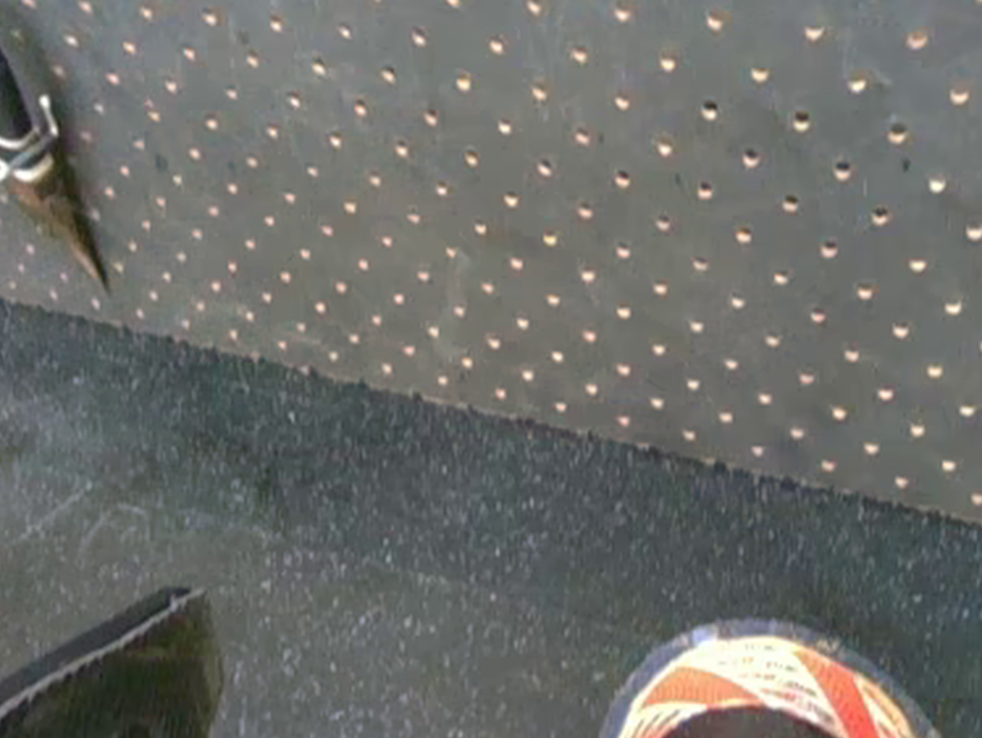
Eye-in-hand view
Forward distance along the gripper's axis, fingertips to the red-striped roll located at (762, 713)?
10.7 cm along the approach axis.

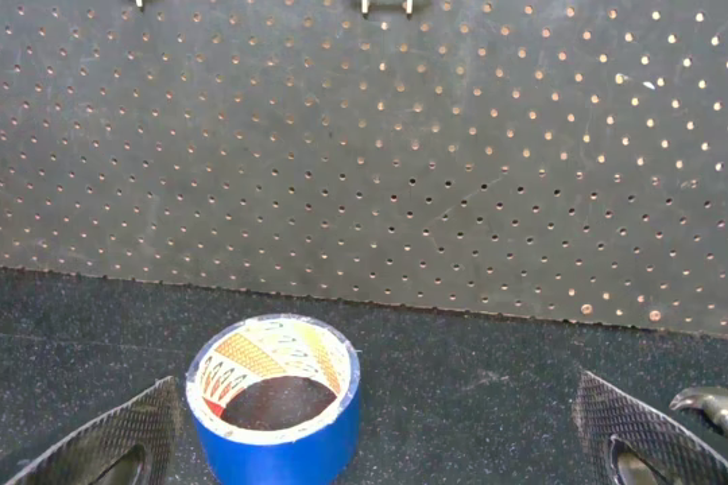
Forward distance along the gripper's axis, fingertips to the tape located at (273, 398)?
12.6 cm along the approach axis.

